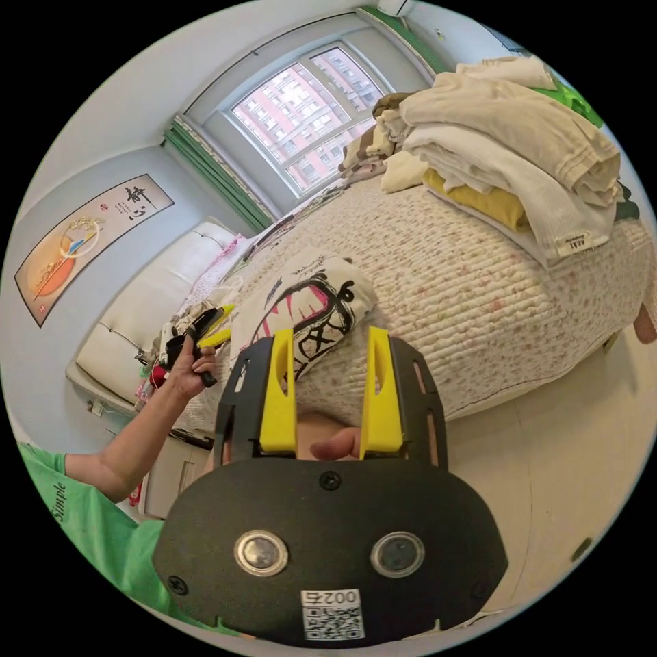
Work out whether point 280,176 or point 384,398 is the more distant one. Point 280,176
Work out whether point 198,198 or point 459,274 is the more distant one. Point 198,198
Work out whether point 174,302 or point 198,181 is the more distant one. Point 198,181
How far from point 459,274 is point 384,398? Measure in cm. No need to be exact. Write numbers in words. Twenty-two centimetres
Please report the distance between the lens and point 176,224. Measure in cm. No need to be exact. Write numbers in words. One hundred seventy-three centimetres
